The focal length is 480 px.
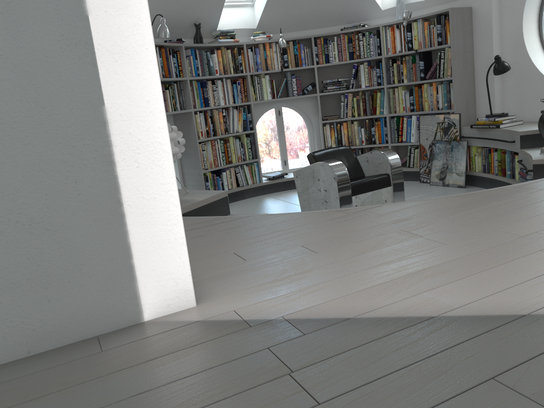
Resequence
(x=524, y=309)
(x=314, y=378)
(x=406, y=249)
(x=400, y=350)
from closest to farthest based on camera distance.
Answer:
(x=314, y=378) < (x=400, y=350) < (x=524, y=309) < (x=406, y=249)

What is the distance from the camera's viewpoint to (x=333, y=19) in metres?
6.56

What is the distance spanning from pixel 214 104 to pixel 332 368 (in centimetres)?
545

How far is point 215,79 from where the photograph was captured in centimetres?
621

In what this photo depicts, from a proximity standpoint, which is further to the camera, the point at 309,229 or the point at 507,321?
the point at 309,229

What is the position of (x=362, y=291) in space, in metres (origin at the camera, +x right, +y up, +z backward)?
(0.27, -0.26, -1.46)

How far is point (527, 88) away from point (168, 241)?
17.0ft

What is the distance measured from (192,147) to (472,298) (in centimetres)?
501

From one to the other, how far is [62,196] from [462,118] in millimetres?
5378

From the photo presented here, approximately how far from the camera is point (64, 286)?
52.1 inches

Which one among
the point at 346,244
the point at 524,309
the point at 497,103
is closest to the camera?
the point at 524,309

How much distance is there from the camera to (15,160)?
4.03 feet

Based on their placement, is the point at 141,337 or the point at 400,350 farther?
the point at 141,337

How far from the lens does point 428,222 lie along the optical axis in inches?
81.3

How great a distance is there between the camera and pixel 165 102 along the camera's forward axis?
5.53 meters

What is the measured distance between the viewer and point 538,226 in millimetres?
1842

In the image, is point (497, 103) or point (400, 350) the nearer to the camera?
point (400, 350)

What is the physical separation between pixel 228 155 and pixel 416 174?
248cm

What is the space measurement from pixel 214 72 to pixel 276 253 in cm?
467

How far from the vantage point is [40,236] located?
4.19ft

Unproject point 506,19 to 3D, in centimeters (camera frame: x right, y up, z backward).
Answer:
(263, 207, -537)

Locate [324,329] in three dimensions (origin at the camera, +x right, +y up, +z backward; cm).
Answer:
(14, -32, -126)

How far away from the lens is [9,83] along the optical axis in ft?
3.92
